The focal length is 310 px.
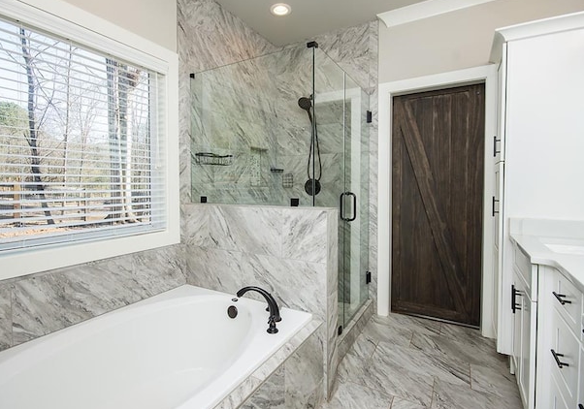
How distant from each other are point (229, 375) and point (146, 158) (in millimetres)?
1513

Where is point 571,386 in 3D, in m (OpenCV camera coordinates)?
(1.00, 0.65, 1.13)

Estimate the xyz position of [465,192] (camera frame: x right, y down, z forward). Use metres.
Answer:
(1.54, -0.11, 2.81)

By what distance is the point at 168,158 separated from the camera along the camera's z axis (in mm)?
2166

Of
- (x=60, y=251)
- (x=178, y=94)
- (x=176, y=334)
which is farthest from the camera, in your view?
(x=178, y=94)

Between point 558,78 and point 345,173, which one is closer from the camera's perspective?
point 558,78

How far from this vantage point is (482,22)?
8.49ft

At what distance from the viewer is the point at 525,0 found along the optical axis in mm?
2456

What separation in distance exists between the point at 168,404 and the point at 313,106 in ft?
6.94

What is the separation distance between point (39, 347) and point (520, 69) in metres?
3.02

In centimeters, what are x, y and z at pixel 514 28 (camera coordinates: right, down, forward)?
(138, -109, 196)

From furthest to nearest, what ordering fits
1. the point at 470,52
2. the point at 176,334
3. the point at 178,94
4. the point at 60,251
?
1. the point at 470,52
2. the point at 178,94
3. the point at 176,334
4. the point at 60,251

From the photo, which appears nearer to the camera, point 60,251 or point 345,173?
point 60,251

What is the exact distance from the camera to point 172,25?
216cm

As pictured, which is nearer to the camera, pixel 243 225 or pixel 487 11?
pixel 243 225

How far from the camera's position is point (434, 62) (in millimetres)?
2767

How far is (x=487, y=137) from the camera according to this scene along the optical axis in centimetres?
258

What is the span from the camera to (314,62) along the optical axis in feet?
7.34

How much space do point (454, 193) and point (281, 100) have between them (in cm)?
178

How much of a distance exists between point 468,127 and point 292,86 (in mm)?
1588

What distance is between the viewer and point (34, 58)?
1.49 meters

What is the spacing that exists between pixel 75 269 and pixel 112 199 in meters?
0.45

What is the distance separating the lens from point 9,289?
54.3 inches
